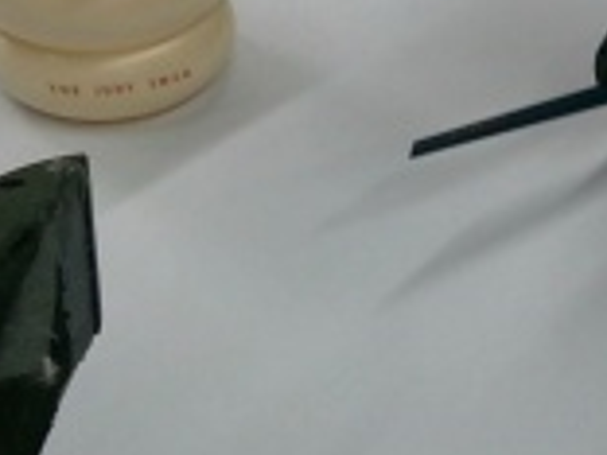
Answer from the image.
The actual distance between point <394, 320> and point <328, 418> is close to 40 millimeters.
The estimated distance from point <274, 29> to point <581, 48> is 141 millimeters.
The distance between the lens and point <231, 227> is 291 millimeters.
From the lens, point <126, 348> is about 254 millimeters away.
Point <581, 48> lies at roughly 377 millimeters from the camera.
